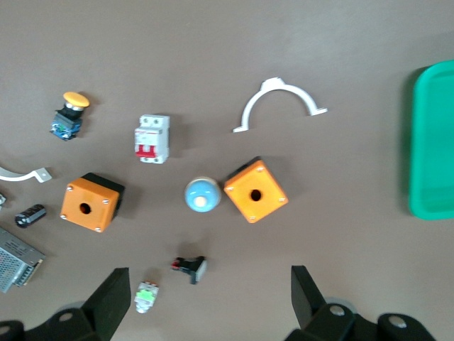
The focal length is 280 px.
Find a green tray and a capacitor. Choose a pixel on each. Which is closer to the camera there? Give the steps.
Green tray: pixel (433, 134), depth ~ 46.3 cm
Capacitor: pixel (30, 216), depth ~ 51.4 cm
Compare the depths: 46.3 < 51.4
Closer: green tray
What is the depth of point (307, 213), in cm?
52.2
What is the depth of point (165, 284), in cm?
59.3
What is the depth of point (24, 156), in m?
0.521
